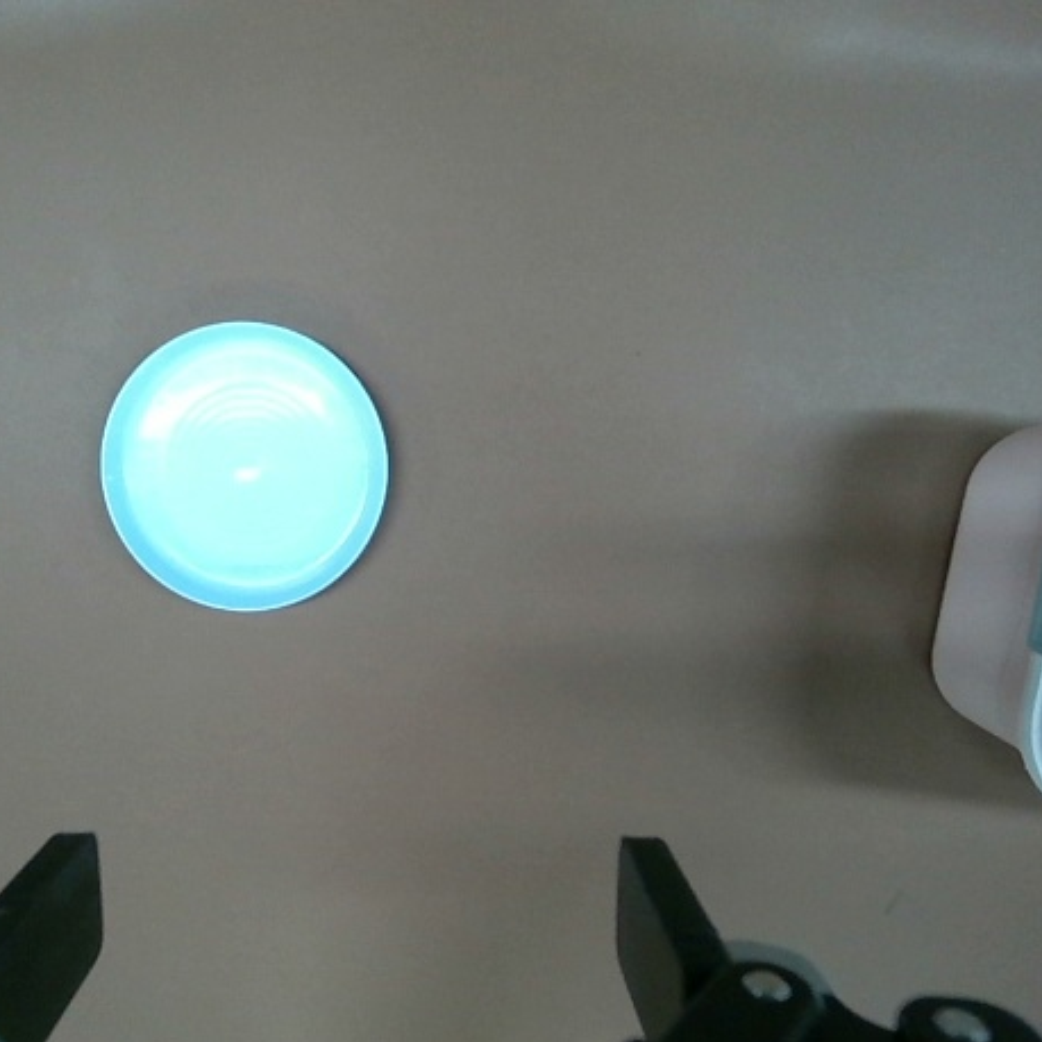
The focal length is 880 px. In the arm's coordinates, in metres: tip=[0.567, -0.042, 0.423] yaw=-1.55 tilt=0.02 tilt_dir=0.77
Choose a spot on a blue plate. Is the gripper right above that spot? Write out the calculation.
Blue plate: pixel (246, 468)
Spot straight below the gripper: (406, 598)
Offset right in the image ≈ -0.102 m
Offset up in the image ≈ 0.089 m
Image right, in the arm's axes = (cos(yaw), sin(yaw)) = (cos(-1.55), sin(-1.55)) = (0.021, -1.000)
Image up, in the arm's axes = (-sin(yaw), cos(yaw)) = (1.000, 0.021)
Move = offset right · image right + offset up · image up = -0.102 · (0.021, -1.000) + 0.089 · (1.000, 0.021) = (0.087, 0.104) m
New position = tip + move = (0.567, -0.042) + (0.087, 0.104) = (0.654, 0.062) m
Distance to move = √(0.087² + 0.104²) = 0.136 m
Lined up (within 0.02 m)? 0.136 ≥ 0.02, so no
